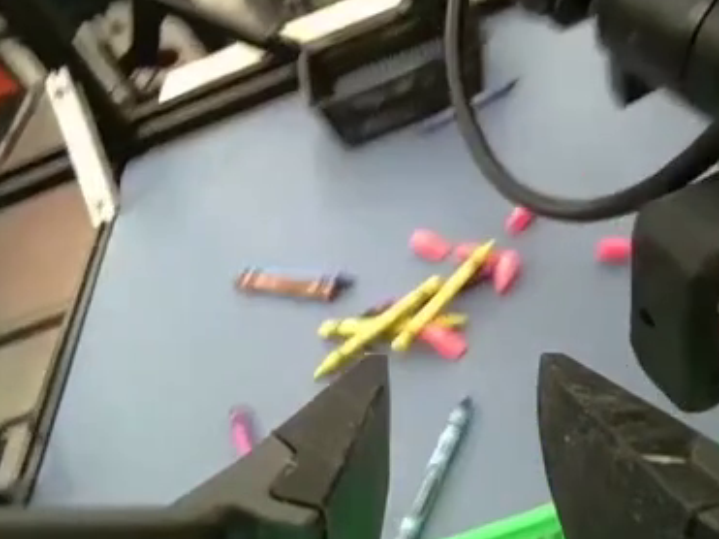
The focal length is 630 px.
the depth at pixel <307, 481>, in cm? Tell me briefly.
Answer: The camera's distance to pixel <307, 481> comes out to 6.3 cm.
Does pixel <28, 311> appear deeper in the image than pixel <413, 307>? Yes or no?
Answer: Yes.
Is pixel <657, 264> less than 21 cm away from where the picture was taken? Yes or no?
Answer: Yes.
